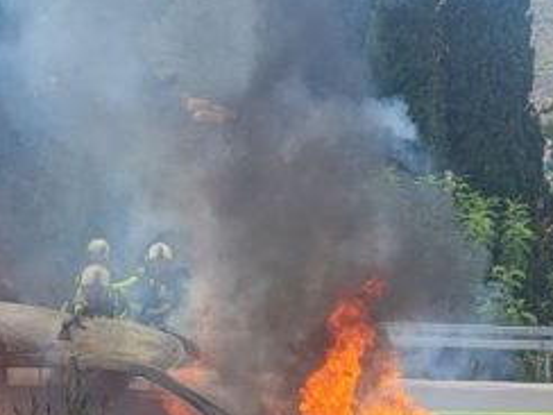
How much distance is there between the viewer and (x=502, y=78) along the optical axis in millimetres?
19122

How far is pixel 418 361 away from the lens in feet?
46.4

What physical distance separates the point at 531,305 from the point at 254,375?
11.8 meters

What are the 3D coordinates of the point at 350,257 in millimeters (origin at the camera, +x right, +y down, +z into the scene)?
(466, 319, 7547)

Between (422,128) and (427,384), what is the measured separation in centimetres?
512

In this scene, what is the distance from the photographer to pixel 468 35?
19.5 m

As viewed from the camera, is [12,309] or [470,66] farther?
[470,66]

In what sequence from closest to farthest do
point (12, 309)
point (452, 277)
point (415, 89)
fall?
point (12, 309), point (452, 277), point (415, 89)

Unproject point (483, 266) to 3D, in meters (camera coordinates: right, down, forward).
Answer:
(2.64, 0.76, 15.18)

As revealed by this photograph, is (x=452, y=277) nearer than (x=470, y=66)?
Yes

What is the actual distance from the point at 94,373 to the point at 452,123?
13.7 m

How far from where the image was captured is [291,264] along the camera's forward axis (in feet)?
24.7

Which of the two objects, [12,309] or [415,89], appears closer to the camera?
[12,309]

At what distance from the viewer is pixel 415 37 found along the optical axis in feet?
61.3

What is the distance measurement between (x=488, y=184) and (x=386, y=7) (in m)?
3.26

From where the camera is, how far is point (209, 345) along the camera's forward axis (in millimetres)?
7413

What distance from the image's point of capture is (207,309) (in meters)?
7.91

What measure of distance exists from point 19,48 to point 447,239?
199 inches

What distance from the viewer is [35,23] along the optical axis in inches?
492

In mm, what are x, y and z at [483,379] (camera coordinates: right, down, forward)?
(2578, 2151, 14806)

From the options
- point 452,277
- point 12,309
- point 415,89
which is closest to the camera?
point 12,309

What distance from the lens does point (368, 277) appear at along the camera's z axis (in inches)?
289

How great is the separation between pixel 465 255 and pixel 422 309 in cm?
359
